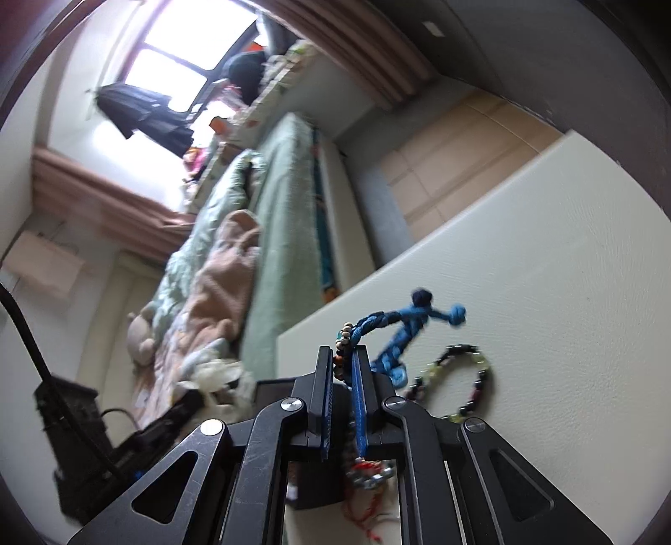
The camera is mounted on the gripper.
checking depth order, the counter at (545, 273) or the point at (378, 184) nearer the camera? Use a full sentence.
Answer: Depth-wise, of the counter at (545, 273) and the point at (378, 184), the nearer is the counter at (545, 273).
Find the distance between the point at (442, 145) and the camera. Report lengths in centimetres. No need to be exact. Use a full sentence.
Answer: The distance between the lens and the point at (442, 145) is 88 cm.
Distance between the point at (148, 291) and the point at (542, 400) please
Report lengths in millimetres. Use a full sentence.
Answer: Going straight from the point at (148, 291) to the point at (542, 400) covers 2621 mm.
